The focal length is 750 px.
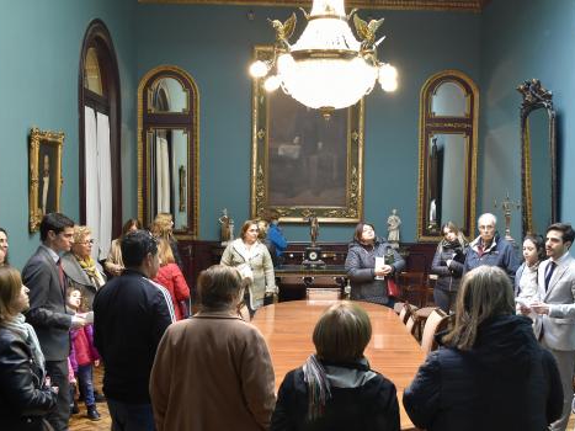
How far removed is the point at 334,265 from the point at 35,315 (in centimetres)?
683

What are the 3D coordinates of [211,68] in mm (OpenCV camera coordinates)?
(-1160, -2244, 11572)

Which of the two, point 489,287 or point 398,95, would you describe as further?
point 398,95

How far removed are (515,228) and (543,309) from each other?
4.85m

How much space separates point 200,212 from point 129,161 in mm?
1299

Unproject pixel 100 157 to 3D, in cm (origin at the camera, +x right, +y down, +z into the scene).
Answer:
(-229, -72, 937)

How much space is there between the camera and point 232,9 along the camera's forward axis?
37.9 feet

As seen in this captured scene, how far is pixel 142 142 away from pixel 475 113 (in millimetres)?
5088

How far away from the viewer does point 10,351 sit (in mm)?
3200

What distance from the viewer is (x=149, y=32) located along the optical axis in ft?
38.0

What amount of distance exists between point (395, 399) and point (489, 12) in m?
9.42

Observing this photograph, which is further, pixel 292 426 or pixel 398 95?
pixel 398 95

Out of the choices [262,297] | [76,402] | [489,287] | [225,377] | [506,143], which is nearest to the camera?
[489,287]

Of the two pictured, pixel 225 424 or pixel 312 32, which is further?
pixel 312 32

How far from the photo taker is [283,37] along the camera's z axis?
20.0ft

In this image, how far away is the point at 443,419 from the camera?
2.74 metres

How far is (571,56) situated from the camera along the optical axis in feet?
24.8

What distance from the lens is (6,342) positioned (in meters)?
3.20

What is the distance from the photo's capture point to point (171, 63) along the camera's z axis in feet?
37.9

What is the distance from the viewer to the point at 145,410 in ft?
12.8

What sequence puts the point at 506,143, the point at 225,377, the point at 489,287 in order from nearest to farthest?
the point at 489,287 → the point at 225,377 → the point at 506,143

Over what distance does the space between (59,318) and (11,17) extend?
119 inches

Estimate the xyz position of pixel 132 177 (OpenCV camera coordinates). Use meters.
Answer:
(-2.29, -0.56, 11.29)
